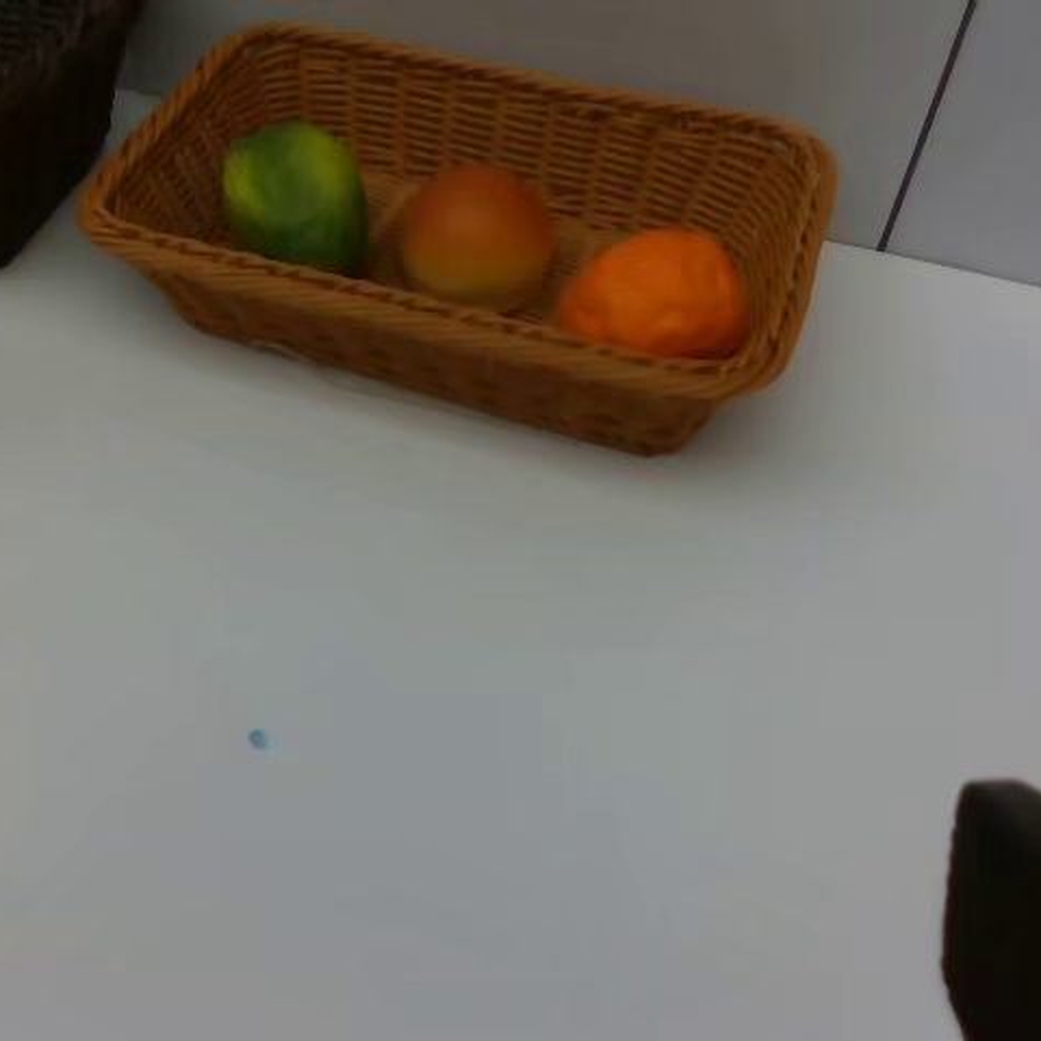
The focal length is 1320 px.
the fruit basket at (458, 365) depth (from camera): 52 centimeters.
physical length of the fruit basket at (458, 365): 28 centimeters.
